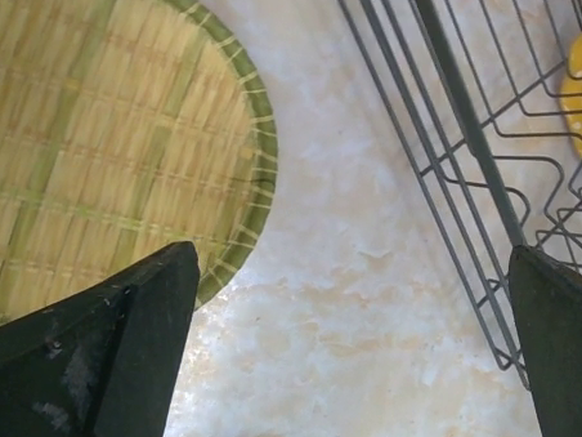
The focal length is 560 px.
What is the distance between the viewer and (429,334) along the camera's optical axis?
0.399 meters

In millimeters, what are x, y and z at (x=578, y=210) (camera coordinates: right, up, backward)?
(244, 6, -449)

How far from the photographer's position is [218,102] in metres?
0.295

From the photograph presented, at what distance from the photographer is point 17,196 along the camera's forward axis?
262 mm

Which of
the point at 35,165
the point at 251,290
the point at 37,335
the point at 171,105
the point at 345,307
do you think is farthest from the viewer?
the point at 345,307

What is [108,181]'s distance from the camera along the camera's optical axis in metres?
0.281

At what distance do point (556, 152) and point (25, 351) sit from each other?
0.451 metres

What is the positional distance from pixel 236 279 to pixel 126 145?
97 millimetres

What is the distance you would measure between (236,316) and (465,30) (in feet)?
0.838

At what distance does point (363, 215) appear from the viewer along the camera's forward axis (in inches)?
14.28

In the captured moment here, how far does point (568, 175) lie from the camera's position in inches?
17.86

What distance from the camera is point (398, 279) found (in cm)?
38.1

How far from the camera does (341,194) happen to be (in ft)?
1.159

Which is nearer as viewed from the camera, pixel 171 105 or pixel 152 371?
pixel 152 371

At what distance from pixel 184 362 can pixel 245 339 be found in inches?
1.43

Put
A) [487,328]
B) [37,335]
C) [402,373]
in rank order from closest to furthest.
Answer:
1. [37,335]
2. [402,373]
3. [487,328]

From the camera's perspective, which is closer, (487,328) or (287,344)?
(287,344)

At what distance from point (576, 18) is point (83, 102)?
1.301ft

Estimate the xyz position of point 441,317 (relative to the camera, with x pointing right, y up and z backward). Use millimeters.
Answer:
(110, -72, -402)

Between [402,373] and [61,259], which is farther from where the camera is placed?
[402,373]

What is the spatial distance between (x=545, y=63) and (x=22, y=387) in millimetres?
452

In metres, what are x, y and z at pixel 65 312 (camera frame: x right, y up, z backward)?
(-0.038, -0.016, -0.100)

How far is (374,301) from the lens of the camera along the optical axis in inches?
14.70
